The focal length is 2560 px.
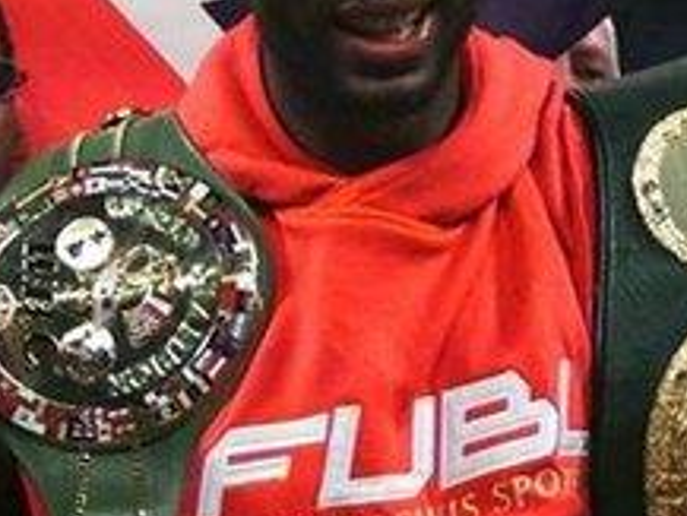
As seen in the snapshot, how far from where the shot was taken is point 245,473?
5.19ft

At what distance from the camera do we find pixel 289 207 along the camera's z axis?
1.69 metres

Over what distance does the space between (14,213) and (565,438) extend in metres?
0.40

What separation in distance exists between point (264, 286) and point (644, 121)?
10.9 inches

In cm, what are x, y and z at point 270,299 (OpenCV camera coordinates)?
(-5, 3, 164)

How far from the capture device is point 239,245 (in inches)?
65.1

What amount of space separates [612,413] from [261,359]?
0.74 ft

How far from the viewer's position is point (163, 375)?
63.7 inches

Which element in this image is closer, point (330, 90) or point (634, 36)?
point (330, 90)

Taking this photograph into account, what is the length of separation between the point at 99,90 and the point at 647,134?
1.15 metres

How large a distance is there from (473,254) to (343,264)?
8cm

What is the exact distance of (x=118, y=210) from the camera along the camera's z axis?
168cm

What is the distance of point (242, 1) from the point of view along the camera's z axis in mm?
2755

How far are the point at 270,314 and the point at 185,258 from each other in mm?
66

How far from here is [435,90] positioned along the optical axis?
1.69 m

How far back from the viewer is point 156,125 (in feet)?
5.67

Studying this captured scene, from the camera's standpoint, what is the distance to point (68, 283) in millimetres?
1658

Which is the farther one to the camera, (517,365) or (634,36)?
(634,36)

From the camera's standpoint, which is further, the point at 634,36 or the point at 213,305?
the point at 634,36

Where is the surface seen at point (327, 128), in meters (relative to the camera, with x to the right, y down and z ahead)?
(-0.01, -0.09, 1.71)

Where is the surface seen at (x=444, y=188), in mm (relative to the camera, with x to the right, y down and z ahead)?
(66, -45, 1666)
